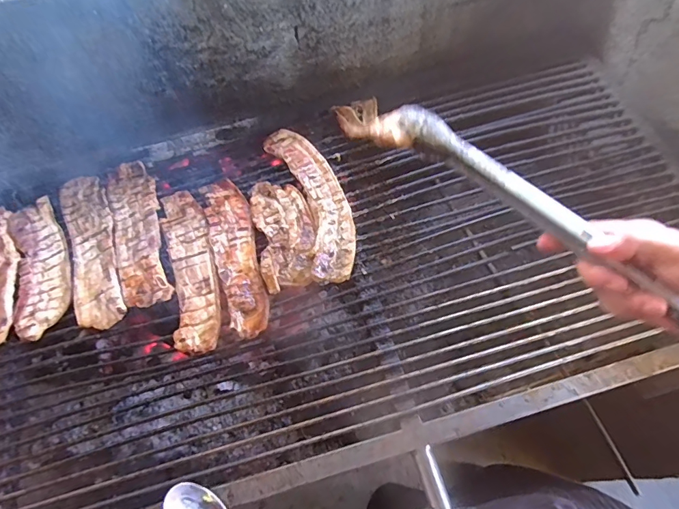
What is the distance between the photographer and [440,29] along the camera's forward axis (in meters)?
0.736

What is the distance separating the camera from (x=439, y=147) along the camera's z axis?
461 millimetres

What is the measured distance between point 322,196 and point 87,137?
41.3 cm

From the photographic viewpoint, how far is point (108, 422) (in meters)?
0.647

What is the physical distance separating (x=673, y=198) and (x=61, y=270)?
2.965 ft

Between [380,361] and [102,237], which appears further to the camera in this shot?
[102,237]

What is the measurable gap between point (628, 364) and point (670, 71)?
0.463m

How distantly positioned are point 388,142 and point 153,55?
386 mm

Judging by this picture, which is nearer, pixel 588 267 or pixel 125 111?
pixel 588 267

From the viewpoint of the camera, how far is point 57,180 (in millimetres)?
759

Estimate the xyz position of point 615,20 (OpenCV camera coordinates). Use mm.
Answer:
(461, -393, 721)

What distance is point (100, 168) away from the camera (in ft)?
2.511

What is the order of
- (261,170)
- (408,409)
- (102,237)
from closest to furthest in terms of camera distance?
(408,409) → (102,237) → (261,170)

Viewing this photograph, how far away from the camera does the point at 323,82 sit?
0.756m

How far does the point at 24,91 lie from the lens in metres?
0.622

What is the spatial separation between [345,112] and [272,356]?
42.3 centimetres

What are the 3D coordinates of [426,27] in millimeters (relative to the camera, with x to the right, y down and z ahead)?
(146, -381, 723)

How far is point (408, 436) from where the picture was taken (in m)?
0.510

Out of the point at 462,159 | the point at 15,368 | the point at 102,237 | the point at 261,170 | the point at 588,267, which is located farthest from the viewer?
the point at 261,170

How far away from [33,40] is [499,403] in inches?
29.67

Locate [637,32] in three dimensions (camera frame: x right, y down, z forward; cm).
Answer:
(47.8, -35.6, 69.0)

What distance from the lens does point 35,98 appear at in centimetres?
63.6
